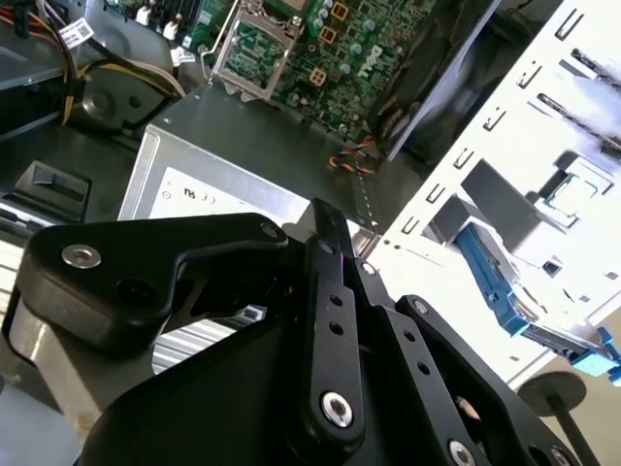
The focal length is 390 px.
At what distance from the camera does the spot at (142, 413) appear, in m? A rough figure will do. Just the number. 0.05
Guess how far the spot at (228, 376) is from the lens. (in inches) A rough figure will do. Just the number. 3
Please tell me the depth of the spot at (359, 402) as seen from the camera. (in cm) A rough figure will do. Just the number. 6
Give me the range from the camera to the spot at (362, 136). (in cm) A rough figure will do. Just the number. 34
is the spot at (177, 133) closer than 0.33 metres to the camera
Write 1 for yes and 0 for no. 1
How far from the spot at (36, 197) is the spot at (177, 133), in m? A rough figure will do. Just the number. 0.09
